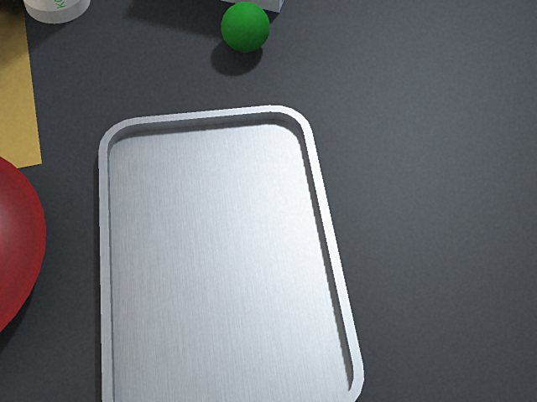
- how far away is the ball at pixel (245, 27) from the camera in this shot
Use centimeters.
- 57.9 cm.
- how far away is the spot at pixel (53, 354) from the camera in this shot
Use centimeters.
- 46.2 cm.
- how far away is the spot at pixel (435, 214) from the camera in this shot
Use centimeters.
- 52.9 cm.
- how far away is the spot at pixel (44, 234) from the camera in this shot
Use centimeters.
- 48.9 cm.
